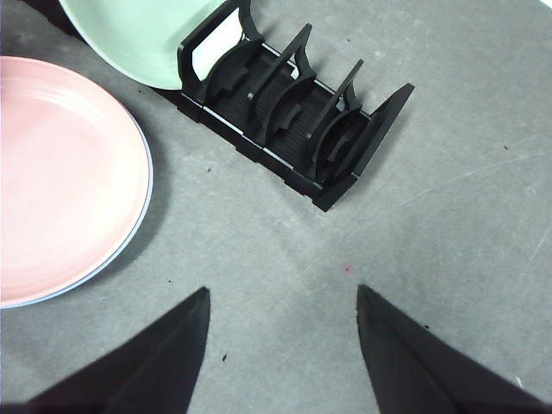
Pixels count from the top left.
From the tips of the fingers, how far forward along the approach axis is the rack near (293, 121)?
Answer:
0.292m.
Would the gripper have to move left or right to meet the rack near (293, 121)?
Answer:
Right.
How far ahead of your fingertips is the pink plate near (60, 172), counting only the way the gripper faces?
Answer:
0.207m.
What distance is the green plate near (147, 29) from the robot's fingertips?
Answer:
0.311m.
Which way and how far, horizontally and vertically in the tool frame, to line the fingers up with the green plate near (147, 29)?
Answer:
Left by 0.119m; up by 0.092m.
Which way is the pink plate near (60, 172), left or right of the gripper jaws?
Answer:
Left.
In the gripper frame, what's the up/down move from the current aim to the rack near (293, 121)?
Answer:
Up by 0.010m.
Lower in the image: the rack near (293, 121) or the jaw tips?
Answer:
The jaw tips.
